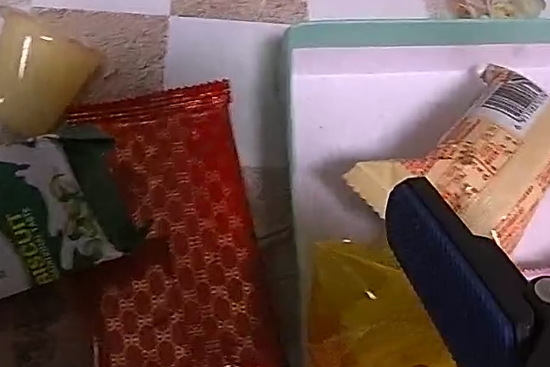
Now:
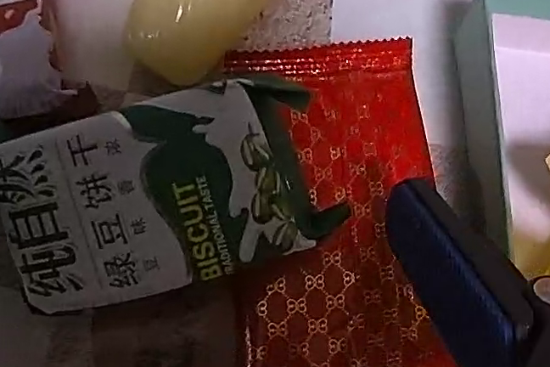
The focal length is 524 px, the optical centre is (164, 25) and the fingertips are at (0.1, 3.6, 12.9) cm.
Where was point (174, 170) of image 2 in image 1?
[7, 204]
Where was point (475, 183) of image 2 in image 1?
[289, 197]
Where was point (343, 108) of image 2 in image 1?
[162, 145]
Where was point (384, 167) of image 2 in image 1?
[197, 191]
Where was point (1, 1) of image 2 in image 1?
out of view
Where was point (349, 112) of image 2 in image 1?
[167, 148]
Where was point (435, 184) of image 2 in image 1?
[258, 201]
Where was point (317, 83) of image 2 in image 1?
[140, 127]
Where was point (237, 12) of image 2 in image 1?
[65, 76]
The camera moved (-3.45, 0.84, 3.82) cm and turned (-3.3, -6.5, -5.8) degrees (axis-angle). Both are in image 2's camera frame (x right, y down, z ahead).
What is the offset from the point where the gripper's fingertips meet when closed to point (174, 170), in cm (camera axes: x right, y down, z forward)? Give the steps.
In image 1: (7, 204)
Lens distortion: too large to triangulate
Depth ≈ 10.4 cm
Right of the camera = (x - centre x) * depth / focal length = (174 - 164) * 10.4 / 524 = 0.2 cm
Down from the camera = (y - centre y) * depth / focal length = (170 - 25) * 10.4 / 524 = 2.9 cm
Offset = (right, down, depth) - fingertips = (0.2, 2.9, 10.4) - (0.1, 3.6, 12.9) = (0.1, -0.7, -2.5) cm
Between the fingers? maybe
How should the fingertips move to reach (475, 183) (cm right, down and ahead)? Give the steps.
In image 1: (289, 197)
Lens distortion: too large to triangulate
Depth ≈ 12.8 cm
Right of the camera ≈ 9.1 cm
Down from the camera ≈ 4.6 cm
Offset = (right, down, depth) - fingertips = (9.1, 4.6, 12.8) - (0.1, 3.6, 12.9) = (9.0, 1.0, -0.1) cm
Between the fingers? no
